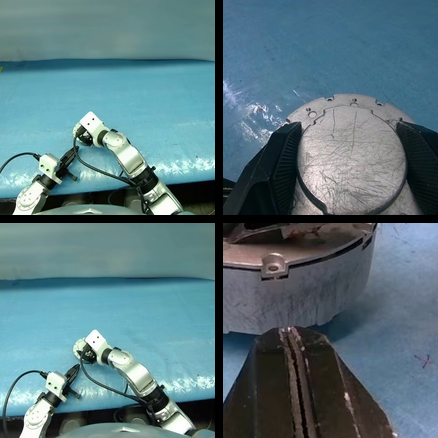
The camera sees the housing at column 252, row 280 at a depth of 121 mm.
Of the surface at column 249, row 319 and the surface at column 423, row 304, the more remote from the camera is the surface at column 423, row 304.
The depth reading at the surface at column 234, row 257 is 119 mm.
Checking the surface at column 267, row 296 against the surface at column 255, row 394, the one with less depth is the surface at column 255, row 394.
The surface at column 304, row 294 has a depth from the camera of 129 mm.
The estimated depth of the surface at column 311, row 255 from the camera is 123 mm.
